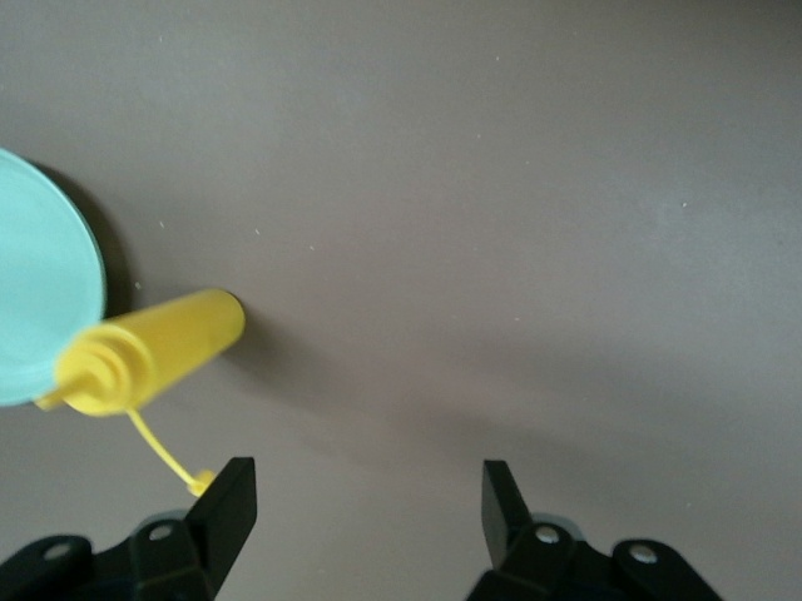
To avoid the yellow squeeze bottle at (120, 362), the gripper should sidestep right.
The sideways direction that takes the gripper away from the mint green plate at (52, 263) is right.
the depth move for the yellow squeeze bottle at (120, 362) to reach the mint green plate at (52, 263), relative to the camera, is farther
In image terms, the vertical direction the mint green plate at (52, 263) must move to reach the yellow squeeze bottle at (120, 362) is down.
